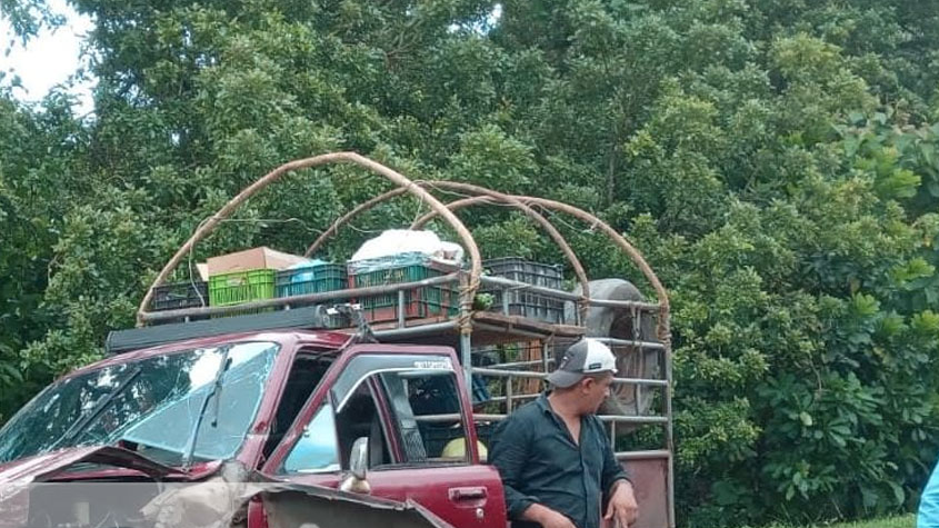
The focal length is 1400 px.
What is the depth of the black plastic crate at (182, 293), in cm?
849.2
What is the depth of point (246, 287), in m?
7.82
